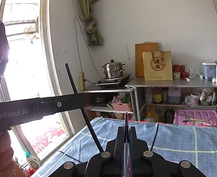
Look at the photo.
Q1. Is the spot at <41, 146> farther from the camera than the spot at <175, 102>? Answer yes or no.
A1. yes

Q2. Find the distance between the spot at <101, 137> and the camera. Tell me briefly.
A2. Maybe 0.51 meters.

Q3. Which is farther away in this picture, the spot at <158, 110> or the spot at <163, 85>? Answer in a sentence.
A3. The spot at <158, 110> is farther.

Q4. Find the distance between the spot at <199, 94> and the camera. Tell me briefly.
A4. About 1.13 meters from the camera.

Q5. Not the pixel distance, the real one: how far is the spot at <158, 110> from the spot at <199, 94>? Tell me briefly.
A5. roughly 0.58 meters

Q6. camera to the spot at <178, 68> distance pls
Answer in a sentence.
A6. I'd say 1.24 meters.

